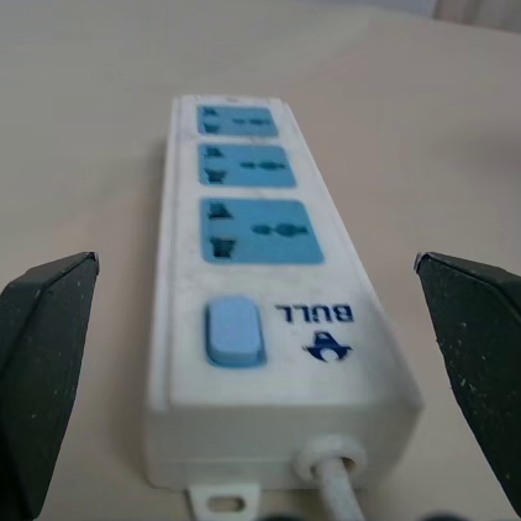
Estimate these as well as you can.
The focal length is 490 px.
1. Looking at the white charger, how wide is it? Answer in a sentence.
The physical width of the white charger comes out to 5.3 cm.
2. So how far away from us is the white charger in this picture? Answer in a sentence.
The range from the camera to the white charger is 9.4 cm.
